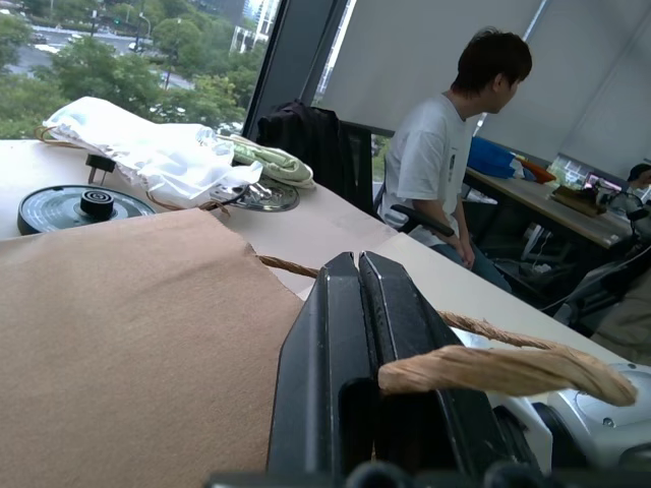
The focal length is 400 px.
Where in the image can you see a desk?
(548,208)

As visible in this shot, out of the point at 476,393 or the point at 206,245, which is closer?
the point at 476,393

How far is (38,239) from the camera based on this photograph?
0.138m

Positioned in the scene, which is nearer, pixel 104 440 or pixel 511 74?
pixel 104 440

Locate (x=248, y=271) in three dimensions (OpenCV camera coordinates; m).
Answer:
(-0.025, 0.009, 0.132)

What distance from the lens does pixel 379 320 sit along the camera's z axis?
2.65 inches

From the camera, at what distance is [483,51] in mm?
1090

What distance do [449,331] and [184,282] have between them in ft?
0.275

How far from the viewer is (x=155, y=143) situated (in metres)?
0.490

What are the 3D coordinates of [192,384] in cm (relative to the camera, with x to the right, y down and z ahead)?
(-3.1, 3.3, 9.5)

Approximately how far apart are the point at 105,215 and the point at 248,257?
271mm

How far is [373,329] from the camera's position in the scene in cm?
6.7

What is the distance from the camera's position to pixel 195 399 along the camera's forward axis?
0.305ft

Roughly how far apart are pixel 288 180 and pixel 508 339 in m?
0.587

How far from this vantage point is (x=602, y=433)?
192 mm

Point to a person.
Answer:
[448,153]

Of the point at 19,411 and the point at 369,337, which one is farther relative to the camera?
the point at 19,411

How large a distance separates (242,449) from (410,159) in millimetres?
1167

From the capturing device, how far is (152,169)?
0.446 m
